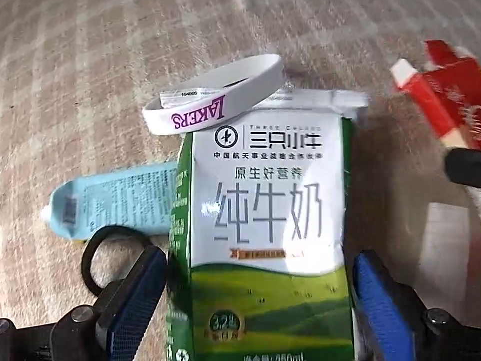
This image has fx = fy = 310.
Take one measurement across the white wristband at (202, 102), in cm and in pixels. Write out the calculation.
True size ≈ 6.6 cm
Endpoints: (147, 125), (282, 71)
Apparent size = √((282 − 147)² + (125 − 71)²) = 145 px
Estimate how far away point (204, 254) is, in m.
0.110
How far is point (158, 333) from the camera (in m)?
0.128
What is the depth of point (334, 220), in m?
0.112
